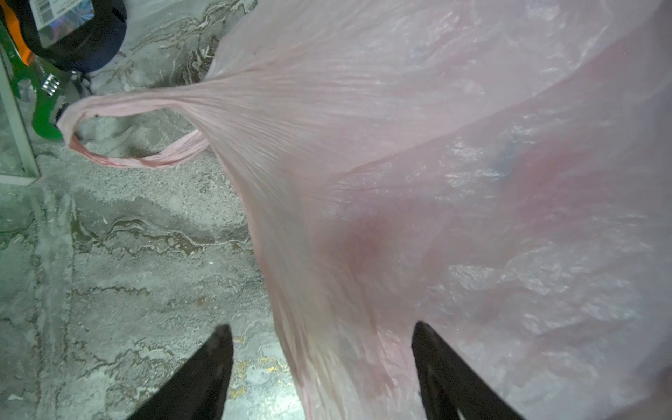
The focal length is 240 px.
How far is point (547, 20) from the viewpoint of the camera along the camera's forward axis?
0.314 ft

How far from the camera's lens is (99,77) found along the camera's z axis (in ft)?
0.67

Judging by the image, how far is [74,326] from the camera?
193 millimetres

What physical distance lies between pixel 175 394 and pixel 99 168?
218 millimetres

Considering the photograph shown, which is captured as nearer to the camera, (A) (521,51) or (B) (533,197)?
(A) (521,51)

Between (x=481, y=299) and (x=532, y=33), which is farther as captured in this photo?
(x=481, y=299)

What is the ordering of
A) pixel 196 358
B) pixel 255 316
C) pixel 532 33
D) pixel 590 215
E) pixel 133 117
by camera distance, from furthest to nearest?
pixel 133 117
pixel 255 316
pixel 590 215
pixel 532 33
pixel 196 358

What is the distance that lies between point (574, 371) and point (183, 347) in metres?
0.24

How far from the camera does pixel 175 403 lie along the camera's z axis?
60mm

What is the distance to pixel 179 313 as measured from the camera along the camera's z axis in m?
0.18

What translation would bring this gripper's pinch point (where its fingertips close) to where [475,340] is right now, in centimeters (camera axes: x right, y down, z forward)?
(8.0, 1.6, 2.7)

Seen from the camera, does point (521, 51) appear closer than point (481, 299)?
Yes

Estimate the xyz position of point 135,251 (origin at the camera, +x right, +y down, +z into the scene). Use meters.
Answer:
(-0.152, 0.036, 0.189)

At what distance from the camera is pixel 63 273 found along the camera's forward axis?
0.20 m

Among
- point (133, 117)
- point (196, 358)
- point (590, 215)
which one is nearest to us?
point (196, 358)

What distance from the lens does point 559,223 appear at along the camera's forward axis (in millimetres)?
120

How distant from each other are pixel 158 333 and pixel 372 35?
0.23m

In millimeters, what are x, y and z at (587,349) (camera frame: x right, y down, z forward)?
(126, 65, 113)

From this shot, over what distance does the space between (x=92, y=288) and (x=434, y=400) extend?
25.4cm

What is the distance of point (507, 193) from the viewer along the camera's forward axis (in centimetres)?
12.9

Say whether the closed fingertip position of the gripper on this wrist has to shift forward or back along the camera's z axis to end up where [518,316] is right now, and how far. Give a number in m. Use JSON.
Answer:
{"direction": "forward", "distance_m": 0.025}

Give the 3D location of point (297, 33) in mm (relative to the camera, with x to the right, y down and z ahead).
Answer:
(-12, -75, 110)

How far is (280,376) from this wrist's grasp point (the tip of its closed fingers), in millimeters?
99

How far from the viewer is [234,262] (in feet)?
0.58

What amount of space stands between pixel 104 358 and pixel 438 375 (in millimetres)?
247

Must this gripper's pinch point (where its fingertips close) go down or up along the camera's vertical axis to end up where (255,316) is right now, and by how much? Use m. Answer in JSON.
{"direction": "down", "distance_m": 0.026}

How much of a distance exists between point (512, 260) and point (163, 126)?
257 millimetres
